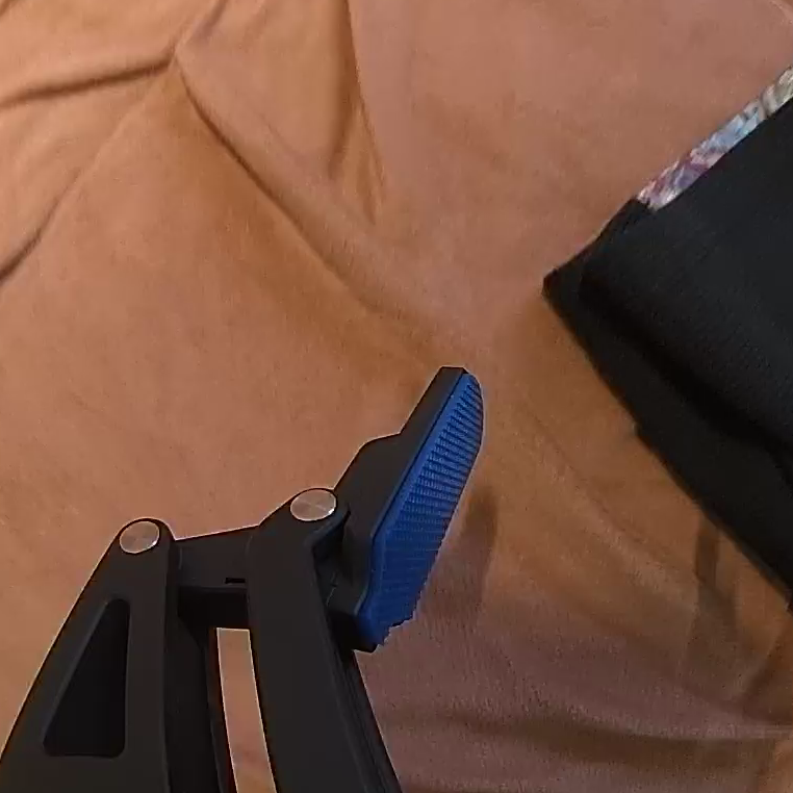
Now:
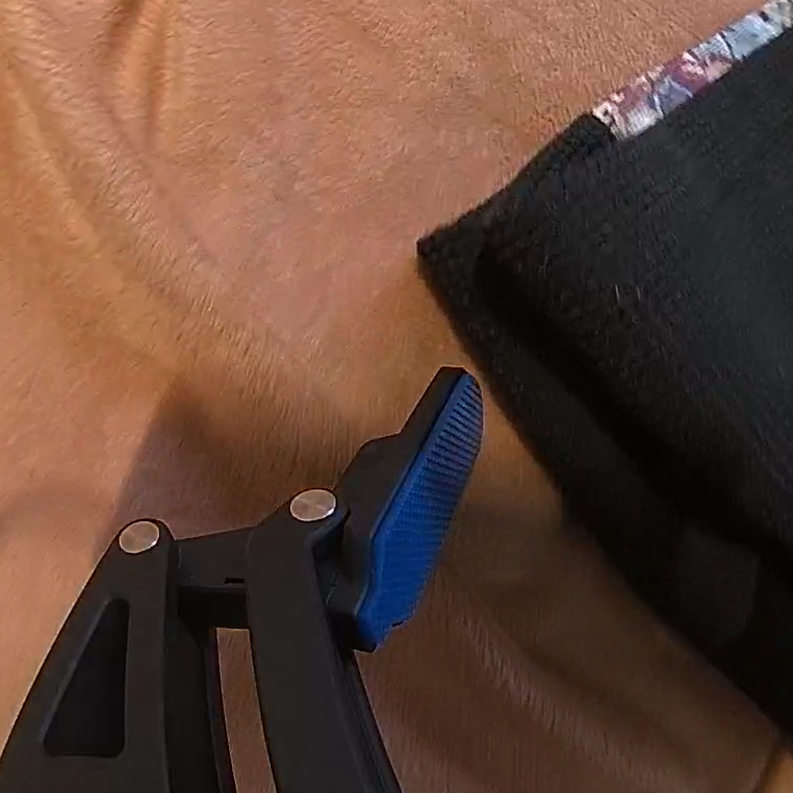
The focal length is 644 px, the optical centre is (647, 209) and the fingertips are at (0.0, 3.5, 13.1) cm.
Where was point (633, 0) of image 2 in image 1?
[656, 119]
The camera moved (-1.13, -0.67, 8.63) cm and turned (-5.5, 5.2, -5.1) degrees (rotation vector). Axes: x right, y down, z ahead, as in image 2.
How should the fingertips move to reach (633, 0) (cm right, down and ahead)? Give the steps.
Match in image 1: (656, 119)
Lens distortion: too large to triangulate
Estimated depth ≈ 14.9 cm
Right of the camera ≈ -0.3 cm
Down from the camera ≈ -5.0 cm
Offset = (right, down, depth) - fingertips = (-0.3, -5.0, 14.9) - (0.0, 3.5, 13.1) = (-0.3, -8.5, 1.8) cm
Is that point where the fingertips would close? no
